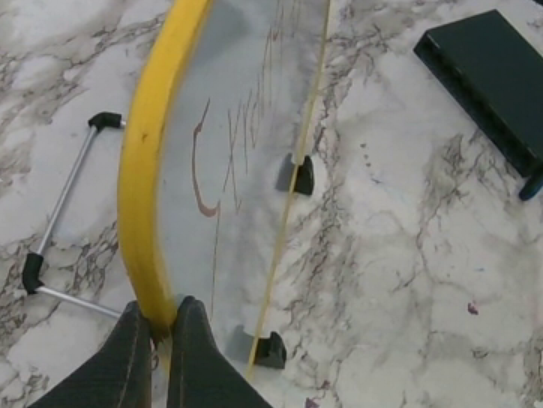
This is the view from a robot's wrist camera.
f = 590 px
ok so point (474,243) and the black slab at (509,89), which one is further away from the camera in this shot the black slab at (509,89)
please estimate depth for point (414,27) 60.8 centimetres
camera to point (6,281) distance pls 34.7 centimetres
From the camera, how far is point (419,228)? 47.4 centimetres
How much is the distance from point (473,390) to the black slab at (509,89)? 28.1 centimetres
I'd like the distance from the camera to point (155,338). 12.3 centimetres
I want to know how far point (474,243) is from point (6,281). 35.1 centimetres
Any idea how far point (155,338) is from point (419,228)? 37.7 centimetres
